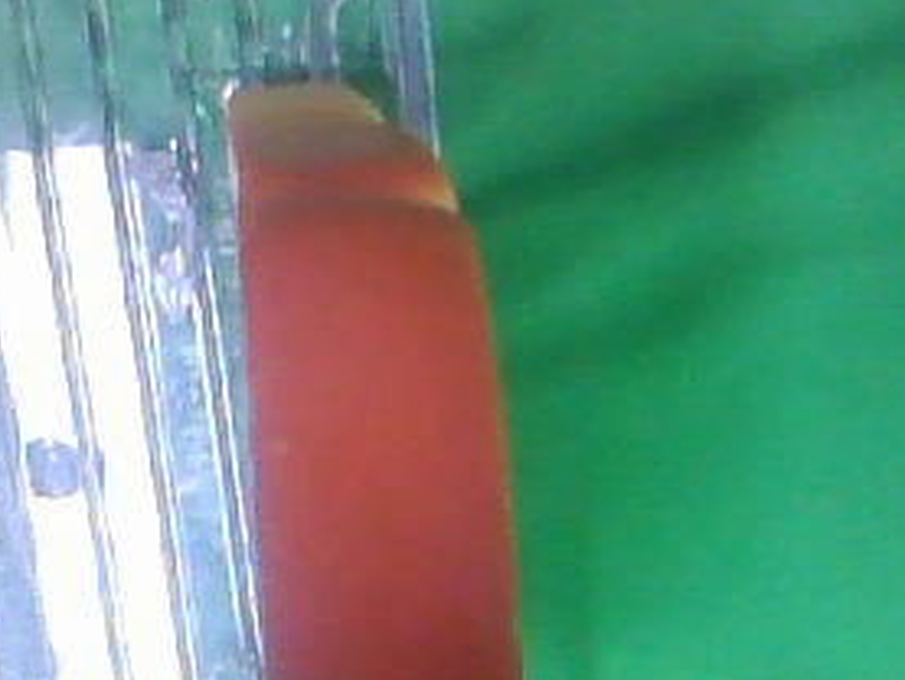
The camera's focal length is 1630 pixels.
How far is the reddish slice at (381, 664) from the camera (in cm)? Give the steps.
True span ≈ 1.9 cm
Edges: (270, 671), (518, 656)
Span in pixels = √((518 − 270)² + (671 − 656)²) = 248 px
Depth = focal length × true span / span in pixels = 1630 × 1.9 / 248 = 12.5 cm
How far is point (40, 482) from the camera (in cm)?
26.1
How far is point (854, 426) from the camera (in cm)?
25.7
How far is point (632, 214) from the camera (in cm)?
25.0
